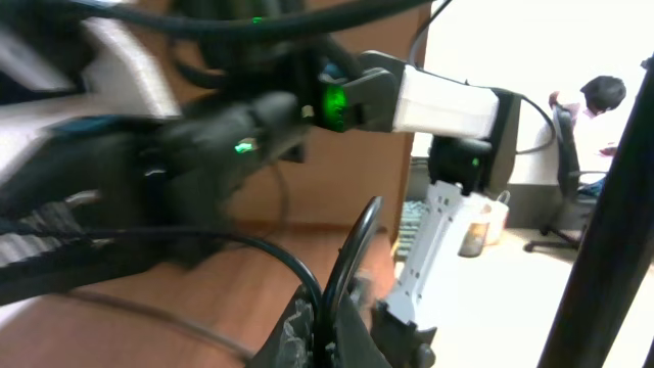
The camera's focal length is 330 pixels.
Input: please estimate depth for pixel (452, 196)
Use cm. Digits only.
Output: 41.6
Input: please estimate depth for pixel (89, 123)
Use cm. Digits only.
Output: 14.4
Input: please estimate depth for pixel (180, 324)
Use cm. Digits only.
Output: 65.7
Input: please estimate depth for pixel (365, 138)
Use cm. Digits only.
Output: 93.9
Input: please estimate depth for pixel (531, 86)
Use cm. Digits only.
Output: 236.0
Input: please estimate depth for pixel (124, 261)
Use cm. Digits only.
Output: 14.9
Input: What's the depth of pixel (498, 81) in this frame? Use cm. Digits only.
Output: 237.0
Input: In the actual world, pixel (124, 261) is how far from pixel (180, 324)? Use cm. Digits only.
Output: 59.9
